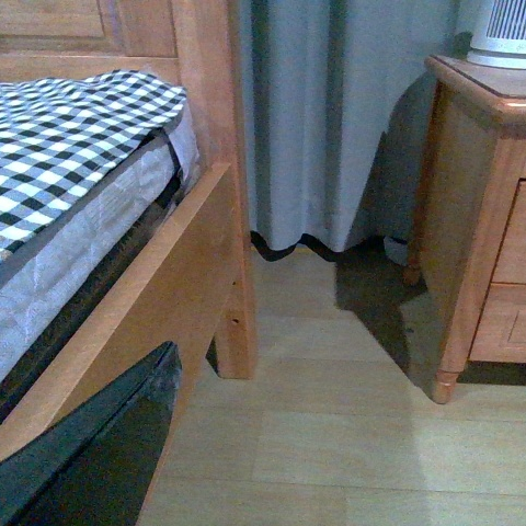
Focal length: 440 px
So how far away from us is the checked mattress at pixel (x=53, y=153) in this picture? The checked mattress at pixel (x=53, y=153) sits about 0.295 metres away.
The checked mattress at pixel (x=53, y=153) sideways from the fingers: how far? It comes to 0.186 metres left.
